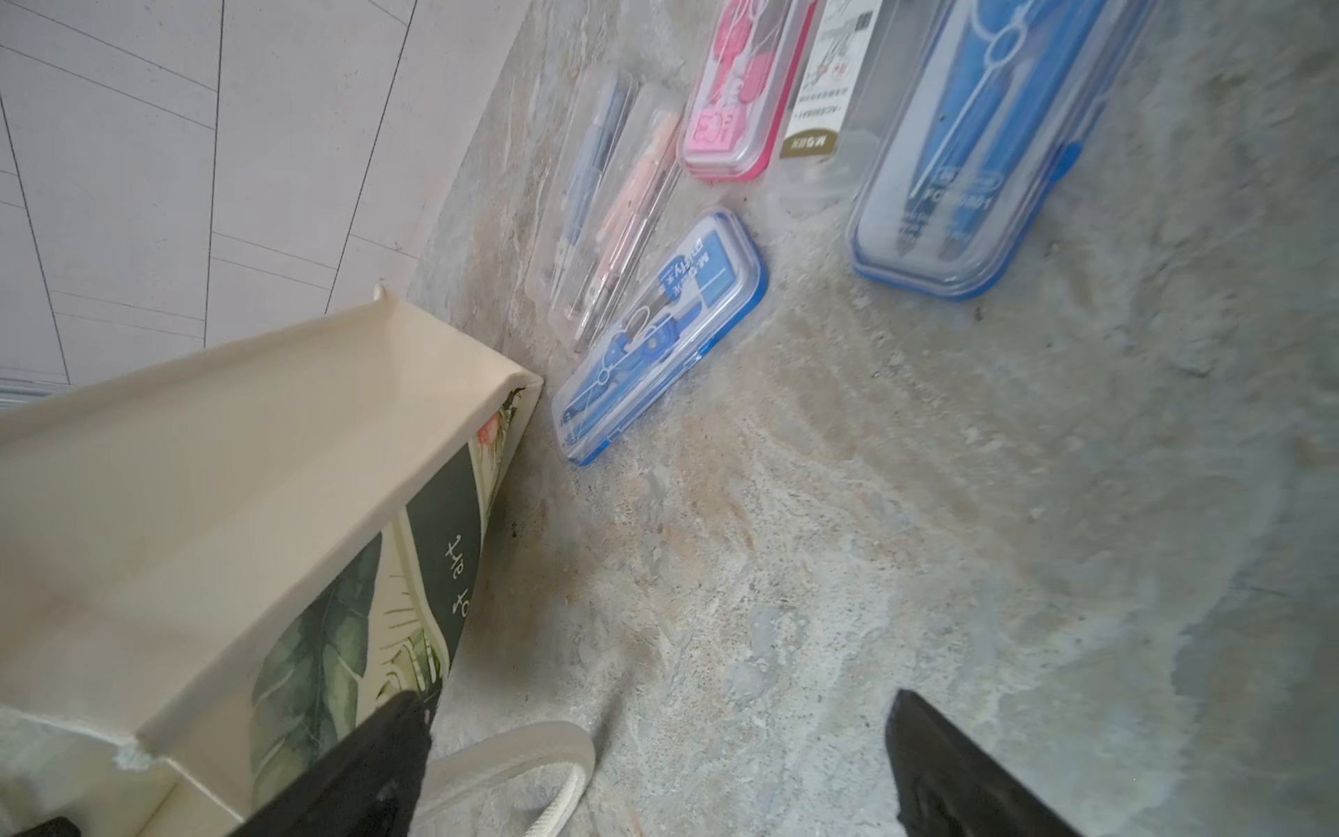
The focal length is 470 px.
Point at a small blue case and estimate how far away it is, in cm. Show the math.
Position in the image: (659, 333)
Endpoints: (565, 458), (749, 235)
Apparent size = sqrt((749 - 565)^2 + (458 - 235)^2) = 289 px
Real size: about 15.4 cm
Distance from the camera = focal length * real size / apparent size = 470 * 15.4 / 289 = 25.0 cm
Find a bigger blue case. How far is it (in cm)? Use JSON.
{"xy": [978, 145], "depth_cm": 13.7}
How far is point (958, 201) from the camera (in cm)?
14.0
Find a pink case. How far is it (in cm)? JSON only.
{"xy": [731, 94], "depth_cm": 20.6}
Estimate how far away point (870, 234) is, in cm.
15.8
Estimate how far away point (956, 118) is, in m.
0.141
